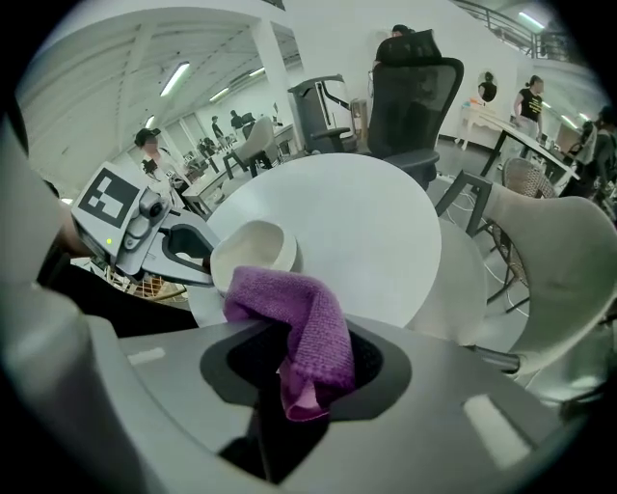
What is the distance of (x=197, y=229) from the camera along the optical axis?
0.18 m

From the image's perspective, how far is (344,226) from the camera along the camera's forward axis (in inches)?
9.02

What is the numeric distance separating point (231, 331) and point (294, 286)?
0.145 ft

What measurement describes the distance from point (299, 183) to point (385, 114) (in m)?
0.75

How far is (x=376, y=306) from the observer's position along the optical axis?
0.477 feet

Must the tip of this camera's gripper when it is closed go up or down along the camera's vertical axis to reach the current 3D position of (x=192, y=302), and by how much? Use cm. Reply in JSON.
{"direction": "down", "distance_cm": 5.3}

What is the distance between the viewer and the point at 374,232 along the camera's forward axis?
206 mm

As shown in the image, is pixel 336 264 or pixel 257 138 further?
pixel 257 138

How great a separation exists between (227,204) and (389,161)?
484 mm

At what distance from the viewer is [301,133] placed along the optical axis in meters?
2.13

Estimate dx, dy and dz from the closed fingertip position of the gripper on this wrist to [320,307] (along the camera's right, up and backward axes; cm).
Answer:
(1.3, 1.7, 3.1)

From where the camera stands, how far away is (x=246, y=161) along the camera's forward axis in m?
1.13

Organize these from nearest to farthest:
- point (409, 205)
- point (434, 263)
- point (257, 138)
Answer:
point (434, 263)
point (409, 205)
point (257, 138)

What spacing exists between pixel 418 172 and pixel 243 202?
20.70 inches

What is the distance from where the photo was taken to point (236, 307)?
92 mm

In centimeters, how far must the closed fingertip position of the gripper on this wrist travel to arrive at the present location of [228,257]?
10.7

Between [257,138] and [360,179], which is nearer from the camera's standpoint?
[360,179]

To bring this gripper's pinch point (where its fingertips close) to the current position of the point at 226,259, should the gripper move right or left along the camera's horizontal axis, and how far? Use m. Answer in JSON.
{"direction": "left", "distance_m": 0.089}

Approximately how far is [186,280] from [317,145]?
2272 mm

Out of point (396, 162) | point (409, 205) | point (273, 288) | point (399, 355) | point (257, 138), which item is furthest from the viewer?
point (257, 138)

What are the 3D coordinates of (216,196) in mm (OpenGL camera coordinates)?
(-1207, 592, -1685)

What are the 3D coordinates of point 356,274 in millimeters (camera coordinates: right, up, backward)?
(60, -41, -176)

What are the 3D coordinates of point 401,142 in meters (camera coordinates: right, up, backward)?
(0.485, 0.519, -0.601)

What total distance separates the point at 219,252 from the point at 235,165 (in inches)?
56.21

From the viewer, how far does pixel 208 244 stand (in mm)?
184

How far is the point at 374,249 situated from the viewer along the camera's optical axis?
18.9 cm

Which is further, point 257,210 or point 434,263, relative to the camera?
point 257,210
